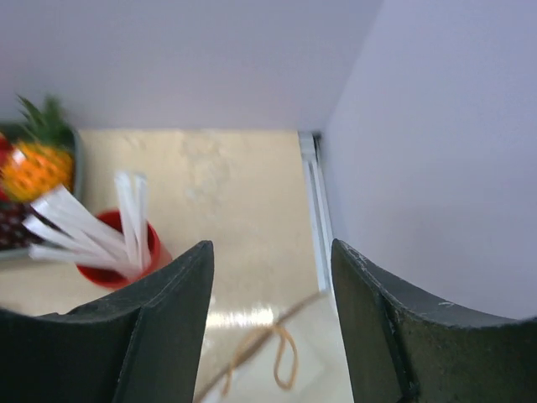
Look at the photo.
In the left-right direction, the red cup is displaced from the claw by 8.7 in to the left.
